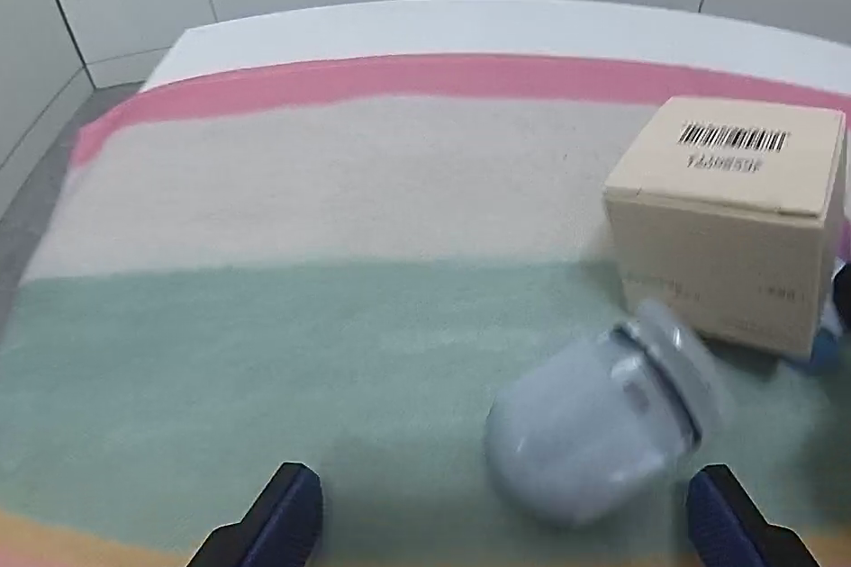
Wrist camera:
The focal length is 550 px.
[request] How far does the cream cardboard box at pixel (733, 221) lie from the point of view of this shot? Spell it out.
[reply] eleven centimetres
[request] please estimate depth for the pale blue rounded jar at pixel (589, 429)
Spell it out.
[reply] twelve centimetres
[request] Measure the width of the pale blue rounded jar at pixel (589, 429) from the image. Spell it out.
[reply] four centimetres
[request] What is the real-world size of the pale blue rounded jar at pixel (589, 429) at its longest? Spell it out.
[reply] six centimetres
